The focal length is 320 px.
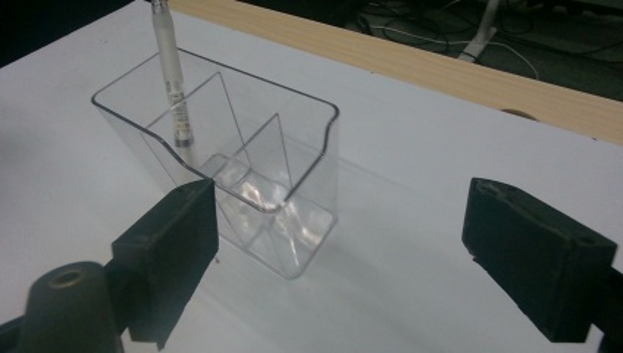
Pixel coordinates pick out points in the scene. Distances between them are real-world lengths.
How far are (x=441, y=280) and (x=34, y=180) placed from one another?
350 mm

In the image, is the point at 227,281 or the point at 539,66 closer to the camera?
the point at 227,281

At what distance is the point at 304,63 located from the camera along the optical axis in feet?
1.214

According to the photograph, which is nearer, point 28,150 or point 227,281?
point 227,281

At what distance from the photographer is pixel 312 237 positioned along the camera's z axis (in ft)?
0.739

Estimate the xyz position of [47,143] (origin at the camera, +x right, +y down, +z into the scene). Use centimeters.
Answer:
(-26.1, -3.2, 31.5)

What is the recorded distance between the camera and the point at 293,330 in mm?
197

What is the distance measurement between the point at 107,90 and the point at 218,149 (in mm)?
100

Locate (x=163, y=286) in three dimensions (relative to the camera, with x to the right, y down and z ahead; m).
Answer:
(-0.031, 0.023, 0.067)

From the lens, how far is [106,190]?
27.4cm

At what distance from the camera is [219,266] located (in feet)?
0.736

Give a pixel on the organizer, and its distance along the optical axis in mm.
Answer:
[323,169], 174 mm

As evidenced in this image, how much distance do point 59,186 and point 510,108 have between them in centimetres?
44.0

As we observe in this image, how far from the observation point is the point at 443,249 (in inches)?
8.75

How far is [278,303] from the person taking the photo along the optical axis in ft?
0.680

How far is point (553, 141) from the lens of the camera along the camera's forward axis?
27.1 cm

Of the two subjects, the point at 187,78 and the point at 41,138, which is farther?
the point at 41,138

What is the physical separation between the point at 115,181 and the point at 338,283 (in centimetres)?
21.2
